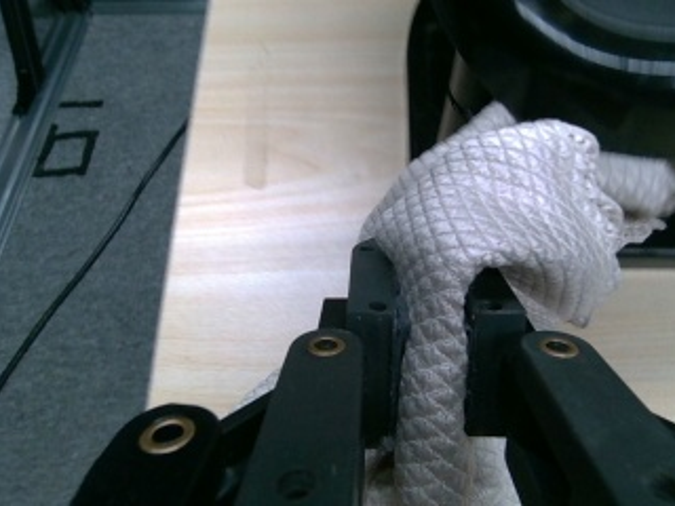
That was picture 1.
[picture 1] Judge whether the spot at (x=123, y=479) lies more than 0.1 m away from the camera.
no
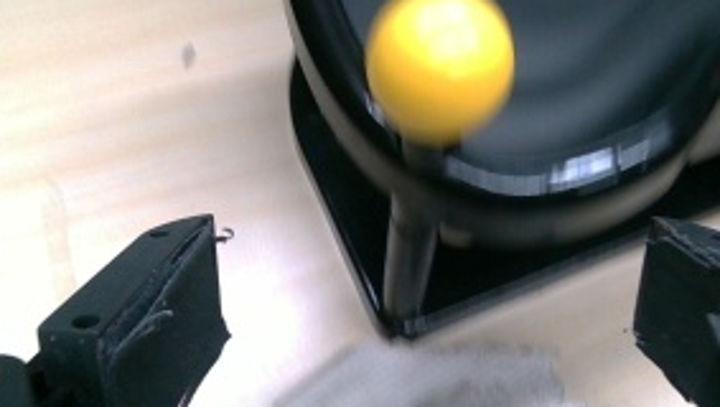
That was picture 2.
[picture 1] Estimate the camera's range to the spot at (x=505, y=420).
0.077 m
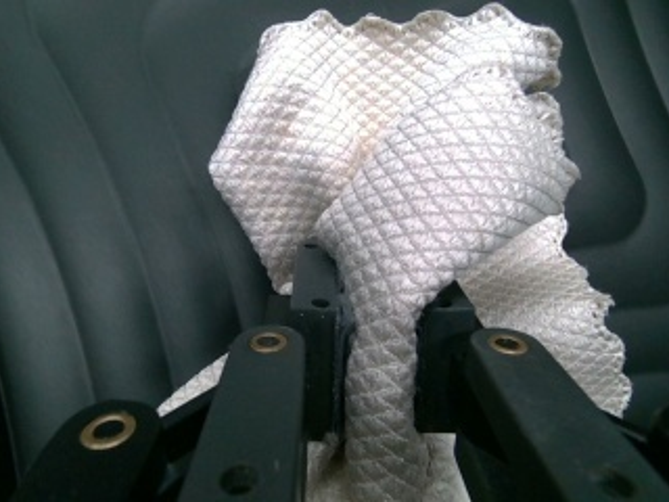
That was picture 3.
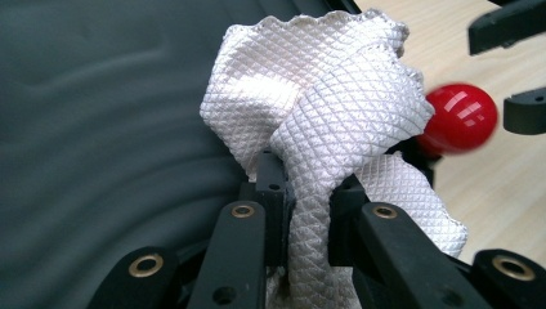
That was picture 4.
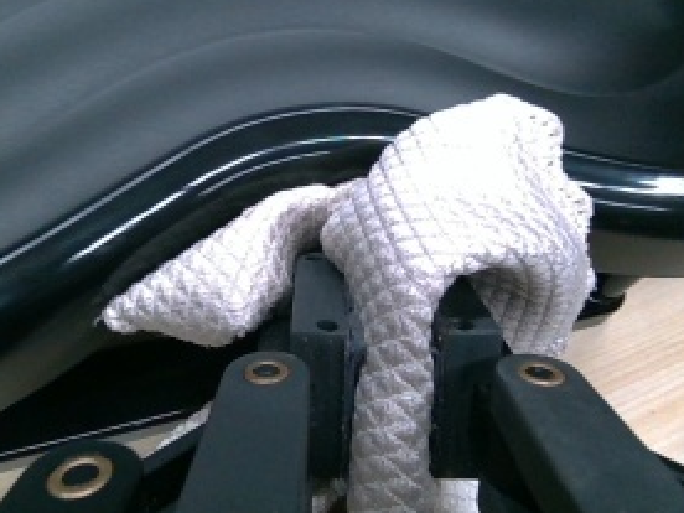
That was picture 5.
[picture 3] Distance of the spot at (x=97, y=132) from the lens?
0.185 m
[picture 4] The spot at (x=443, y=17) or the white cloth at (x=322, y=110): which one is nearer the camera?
the white cloth at (x=322, y=110)
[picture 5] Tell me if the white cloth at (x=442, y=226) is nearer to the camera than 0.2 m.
yes
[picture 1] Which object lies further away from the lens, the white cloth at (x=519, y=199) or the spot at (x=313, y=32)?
the spot at (x=313, y=32)
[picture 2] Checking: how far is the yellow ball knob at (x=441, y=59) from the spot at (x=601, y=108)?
0.069 m
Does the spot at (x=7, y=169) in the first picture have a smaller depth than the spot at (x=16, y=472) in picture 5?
no
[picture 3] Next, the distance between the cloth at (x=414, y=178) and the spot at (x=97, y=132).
0.155 m
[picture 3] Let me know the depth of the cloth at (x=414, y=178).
0.086 m
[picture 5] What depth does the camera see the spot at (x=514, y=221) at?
0.086 m
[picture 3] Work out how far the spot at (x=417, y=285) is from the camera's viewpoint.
0.081 m
